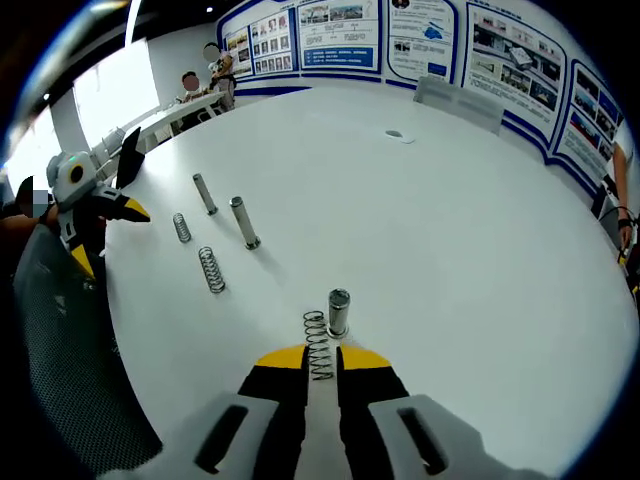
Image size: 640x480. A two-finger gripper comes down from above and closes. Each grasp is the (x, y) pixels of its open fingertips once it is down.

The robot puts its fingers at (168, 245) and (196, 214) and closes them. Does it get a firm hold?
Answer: No

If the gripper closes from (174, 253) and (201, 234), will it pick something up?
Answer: No

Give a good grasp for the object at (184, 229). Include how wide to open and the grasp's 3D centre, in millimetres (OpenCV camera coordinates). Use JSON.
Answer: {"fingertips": [[171, 237], [194, 221]], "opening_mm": 38, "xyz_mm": [-178, -22, 225]}

